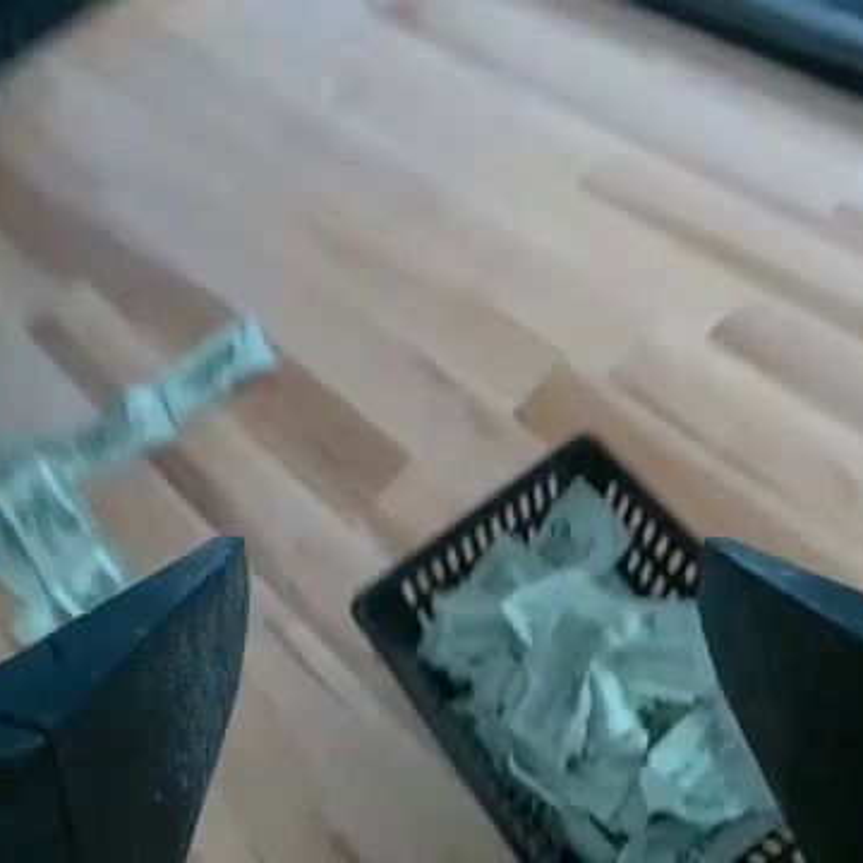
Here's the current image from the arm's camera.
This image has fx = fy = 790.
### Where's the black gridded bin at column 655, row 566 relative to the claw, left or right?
right

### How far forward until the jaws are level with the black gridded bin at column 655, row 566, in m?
0.157 m

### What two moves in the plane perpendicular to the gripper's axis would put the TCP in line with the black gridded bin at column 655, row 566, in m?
right by 0.079 m and down by 0.092 m

